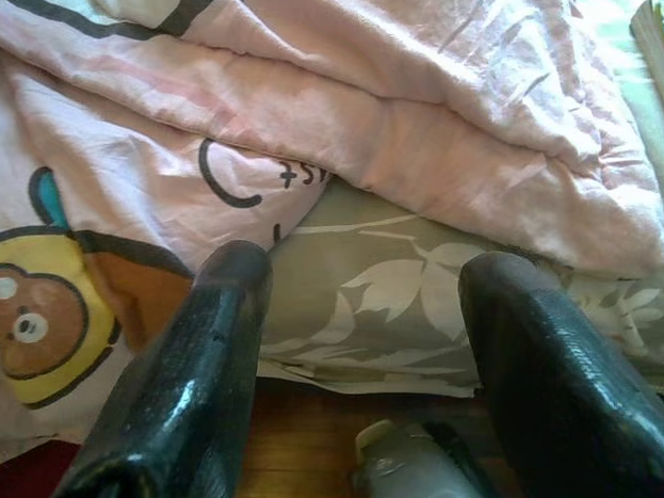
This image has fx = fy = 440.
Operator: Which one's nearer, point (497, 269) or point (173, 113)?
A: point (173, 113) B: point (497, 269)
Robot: B
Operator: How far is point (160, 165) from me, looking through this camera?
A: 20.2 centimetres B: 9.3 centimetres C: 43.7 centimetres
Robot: A
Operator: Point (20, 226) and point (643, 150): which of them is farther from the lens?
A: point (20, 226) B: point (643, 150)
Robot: B
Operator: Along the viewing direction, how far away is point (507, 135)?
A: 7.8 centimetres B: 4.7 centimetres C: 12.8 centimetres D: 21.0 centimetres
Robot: D
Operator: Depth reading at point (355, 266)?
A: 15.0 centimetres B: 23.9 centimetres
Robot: B
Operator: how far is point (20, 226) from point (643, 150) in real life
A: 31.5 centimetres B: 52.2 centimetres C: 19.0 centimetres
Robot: A
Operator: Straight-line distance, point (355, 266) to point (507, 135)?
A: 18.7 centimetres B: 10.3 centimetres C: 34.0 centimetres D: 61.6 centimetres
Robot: B
